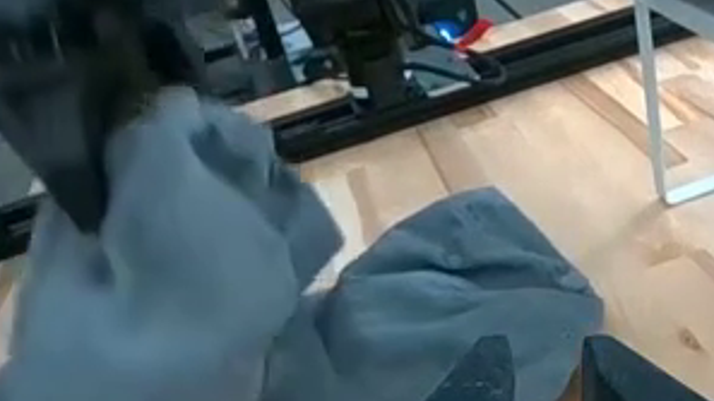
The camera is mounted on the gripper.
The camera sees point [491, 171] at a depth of 60.4cm.
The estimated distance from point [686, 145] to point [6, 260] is 56.2cm.
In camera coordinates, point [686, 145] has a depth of 55.7cm.
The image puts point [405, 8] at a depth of 66.2cm.
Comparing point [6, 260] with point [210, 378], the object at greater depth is point [6, 260].
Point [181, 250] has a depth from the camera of 33.8cm.
